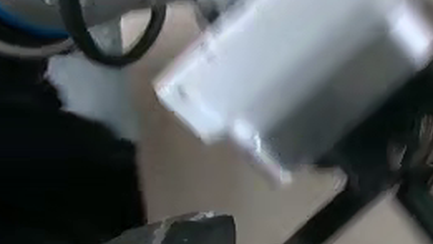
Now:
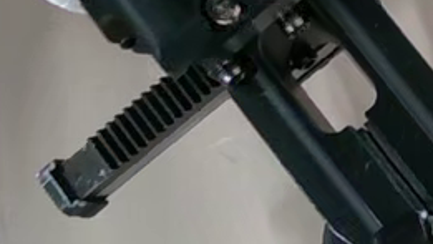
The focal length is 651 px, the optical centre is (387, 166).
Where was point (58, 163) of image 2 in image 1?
[279, 239]
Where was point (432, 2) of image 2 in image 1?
out of view
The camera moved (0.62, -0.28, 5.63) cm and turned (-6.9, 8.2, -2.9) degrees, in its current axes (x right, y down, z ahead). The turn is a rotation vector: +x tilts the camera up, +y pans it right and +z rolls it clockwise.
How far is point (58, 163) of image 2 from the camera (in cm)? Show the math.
Same point in image 1: (279, 239)
Lens distortion: small
Without the rotation = (279, 239) rotated by (6.9, -8.2, 2.9) degrees = (179, 153)
Disparity in x = 179 - 58 = 121 px
Pixels from centre = 179 - 387 = -208 px
Depth = (focal length * move right - pixels from centre * move ahead) / disparity = (651 * 0.62 - (-208) * 5.63) / 121 = (403.62 - (-1171.04)) / 121 = 1574.66 / 121 = 13.0 cm
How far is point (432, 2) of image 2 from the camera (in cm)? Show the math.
Same point in image 1: out of view, so can't triangulate
Depth by eye ≈ 16.5 cm
